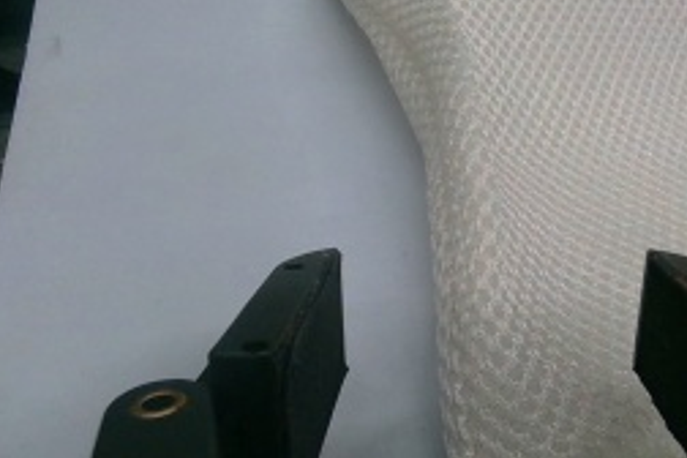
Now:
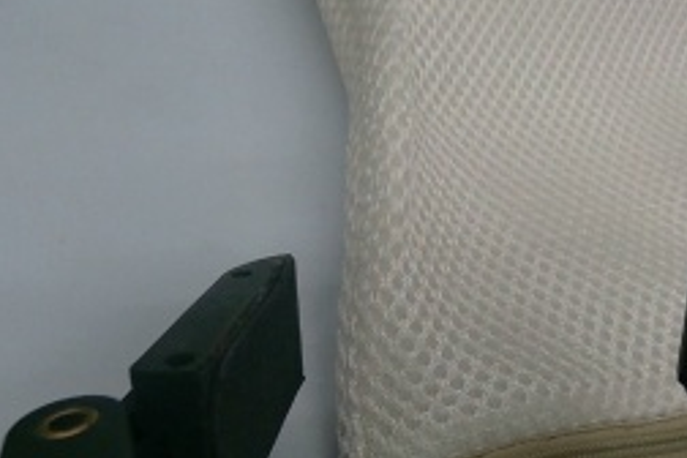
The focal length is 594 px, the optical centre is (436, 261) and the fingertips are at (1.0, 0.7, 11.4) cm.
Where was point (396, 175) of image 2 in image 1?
[485, 209]
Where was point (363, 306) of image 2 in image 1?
[465, 339]
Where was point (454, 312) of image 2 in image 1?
[557, 341]
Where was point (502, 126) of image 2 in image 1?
[574, 163]
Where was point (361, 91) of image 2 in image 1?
[438, 136]
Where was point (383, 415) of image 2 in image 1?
[498, 450]
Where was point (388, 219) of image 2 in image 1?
[481, 251]
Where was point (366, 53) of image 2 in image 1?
[440, 100]
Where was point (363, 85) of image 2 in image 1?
[440, 130]
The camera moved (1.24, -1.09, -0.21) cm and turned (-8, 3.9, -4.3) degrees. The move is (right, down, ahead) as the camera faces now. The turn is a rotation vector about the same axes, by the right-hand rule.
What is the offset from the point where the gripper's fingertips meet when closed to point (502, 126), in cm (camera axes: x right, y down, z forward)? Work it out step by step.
In image 1: (574, 163)
Lens distortion: small
Without the rotation = (574, 163) rotated by (8, -3.9, 4.3) degrees = (546, 87)
Shift in x = 546 - 502 = 44 px
Pixels from centre = 546 - 436 = 110 px
Depth = (focal length * move right - pixels from centre * move ahead) / shift = (594 * 1.24 - 110 * (-0.21)) / 44 = (736.56 - (-23.1)) / 44 = 759.66 / 44 = 17.3 cm
Right of the camera = (x - centre x) * depth / focal length = (502 - 436) * 17.3 / 594 = 1.9 cm
Down from the camera = (y - centre y) * depth / focal length = (126 - 261) * 17.3 / 594 = -3.9 cm
From the fingertips = (right, down, depth) - fingertips = (1.9, -3.9, 17.3) - (1.0, 0.7, 11.4) = (0.9, -4.6, 5.9) cm
Between the fingers? no
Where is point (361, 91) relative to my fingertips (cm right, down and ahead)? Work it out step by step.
In image 1: (438, 136)
Lens distortion: small
Without the rotation = (438, 136) rotated by (8, -3.9, 4.3) degrees = (410, 45)
Shift in x = 410 - 361 = 49 px
Pixels from centre = 410 - 436 = -26 px
Depth = (focal length * move right - pixels from centre * move ahead) / shift = (594 * 1.24 - (-26) * (-0.21)) / 49 = (736.56 - 5.46) / 49 = 731.1 / 49 = 14.9 cm
Right of the camera = (x - centre x) * depth / focal length = (361 - 436) * 14.9 / 594 = -1.9 cm
Down from the camera = (y - centre y) * depth / focal length = (91 - 261) * 14.9 / 594 = -4.3 cm
From the fingertips = (right, down, depth) - fingertips = (-1.9, -4.3, 14.9) - (1.0, 0.7, 11.4) = (-2.9, -5.0, 3.5) cm
Between the fingers? no
